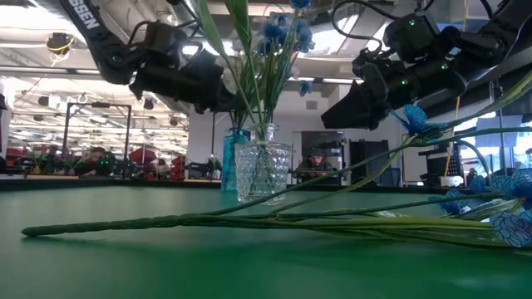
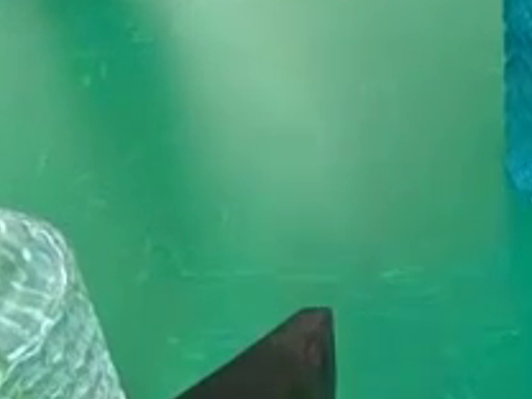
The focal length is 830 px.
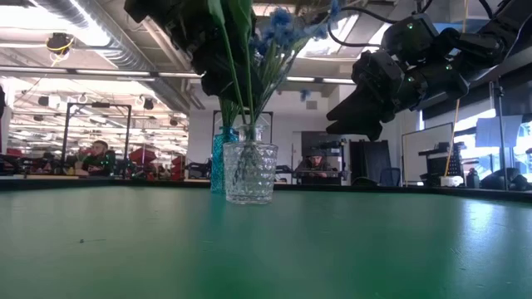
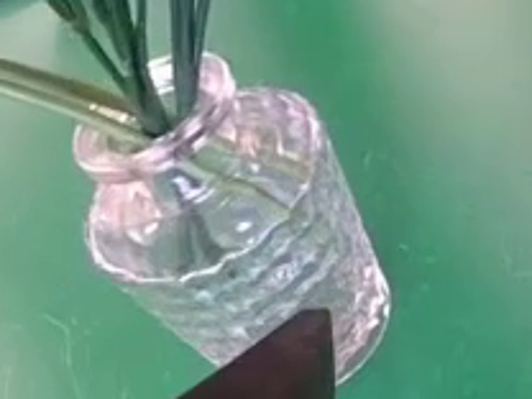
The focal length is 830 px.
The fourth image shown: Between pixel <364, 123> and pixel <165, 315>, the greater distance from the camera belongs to pixel <364, 123>.
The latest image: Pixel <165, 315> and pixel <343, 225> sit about 0.05 meters from each other.
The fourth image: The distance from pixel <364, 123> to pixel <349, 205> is 0.11 meters.
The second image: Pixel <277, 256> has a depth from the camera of 0.31 meters.
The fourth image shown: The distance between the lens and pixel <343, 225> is 0.23 meters.
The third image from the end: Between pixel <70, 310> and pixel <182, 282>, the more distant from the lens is pixel <182, 282>.
